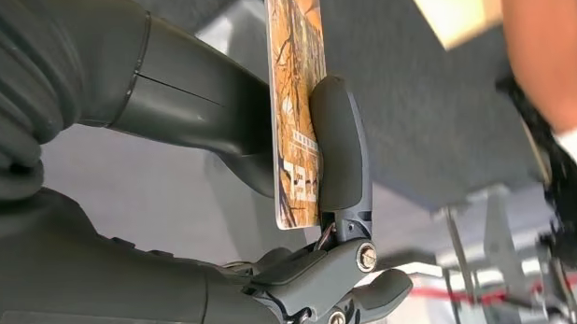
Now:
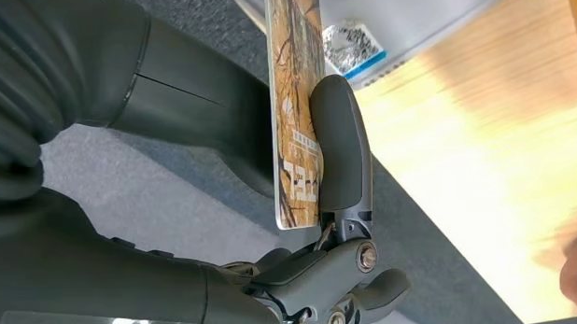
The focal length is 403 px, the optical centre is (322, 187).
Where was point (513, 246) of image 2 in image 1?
out of view
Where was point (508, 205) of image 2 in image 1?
out of view
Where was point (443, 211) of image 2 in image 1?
out of view
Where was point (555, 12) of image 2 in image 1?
out of view
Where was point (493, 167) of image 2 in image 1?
out of view
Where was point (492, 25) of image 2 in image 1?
out of view
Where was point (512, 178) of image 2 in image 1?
out of view
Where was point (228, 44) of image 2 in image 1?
out of view
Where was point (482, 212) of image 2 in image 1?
out of view
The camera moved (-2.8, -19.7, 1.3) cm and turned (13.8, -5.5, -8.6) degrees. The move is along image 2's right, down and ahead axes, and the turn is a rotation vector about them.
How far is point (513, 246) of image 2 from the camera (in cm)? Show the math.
Same point in image 1: out of view, so can't triangulate
Depth by eye ≈ 35.3 cm
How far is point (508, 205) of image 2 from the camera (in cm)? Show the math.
Same point in image 1: out of view, so can't triangulate
Depth by eye ≈ 30.6 cm
